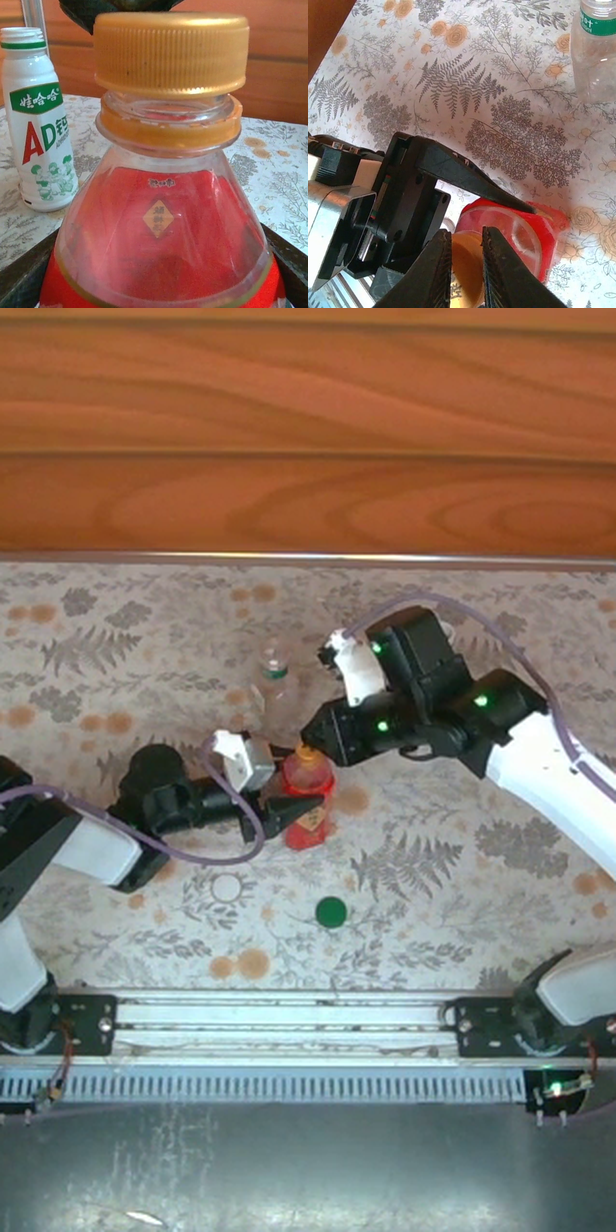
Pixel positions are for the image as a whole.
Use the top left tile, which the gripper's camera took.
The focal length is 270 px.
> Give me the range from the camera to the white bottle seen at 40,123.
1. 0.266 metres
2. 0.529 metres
1.
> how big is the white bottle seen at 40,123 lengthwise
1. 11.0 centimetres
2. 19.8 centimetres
2.
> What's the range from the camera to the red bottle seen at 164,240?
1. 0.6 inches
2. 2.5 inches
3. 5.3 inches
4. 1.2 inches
2.
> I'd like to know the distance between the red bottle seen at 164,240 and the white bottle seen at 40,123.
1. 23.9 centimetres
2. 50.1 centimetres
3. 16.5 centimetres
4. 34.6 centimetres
1.
